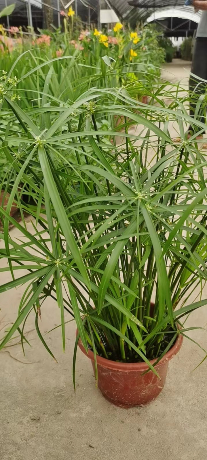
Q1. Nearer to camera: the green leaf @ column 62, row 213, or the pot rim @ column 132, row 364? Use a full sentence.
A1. The nearer to the camera, of the green leaf @ column 62, row 213 and the pot rim @ column 132, row 364, is the green leaf.

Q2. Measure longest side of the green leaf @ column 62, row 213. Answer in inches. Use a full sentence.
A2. The longest measurement of the green leaf @ column 62, row 213 is around 8.7 in.

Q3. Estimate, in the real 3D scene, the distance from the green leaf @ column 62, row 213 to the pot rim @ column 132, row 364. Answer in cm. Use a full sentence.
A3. Between the green leaf @ column 62, row 213 and the pot rim @ column 132, row 364, the distance is 48.7 cm.

